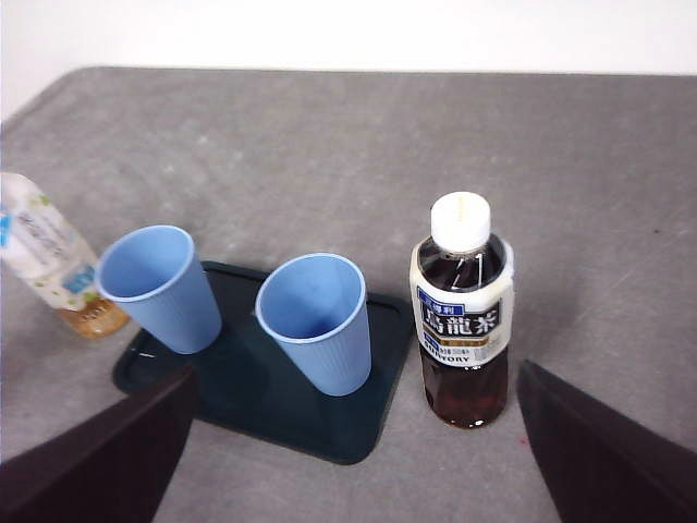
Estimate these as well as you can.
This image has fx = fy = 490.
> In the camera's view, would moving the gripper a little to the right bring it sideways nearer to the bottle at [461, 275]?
yes
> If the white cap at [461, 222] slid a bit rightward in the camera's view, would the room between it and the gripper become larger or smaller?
larger
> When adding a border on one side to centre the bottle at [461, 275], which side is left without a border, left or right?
left
